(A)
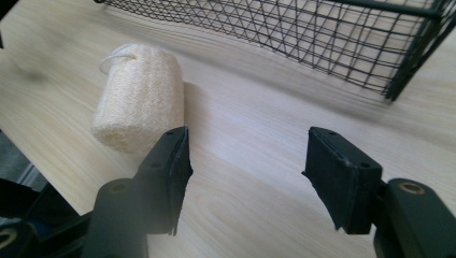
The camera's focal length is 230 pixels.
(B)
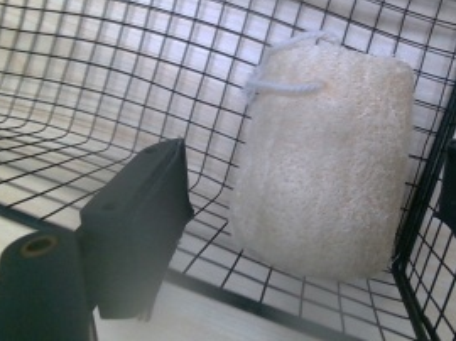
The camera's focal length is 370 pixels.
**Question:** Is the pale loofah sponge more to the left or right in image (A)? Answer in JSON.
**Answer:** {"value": "left"}

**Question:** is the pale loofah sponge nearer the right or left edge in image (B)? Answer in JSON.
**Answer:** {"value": "right"}

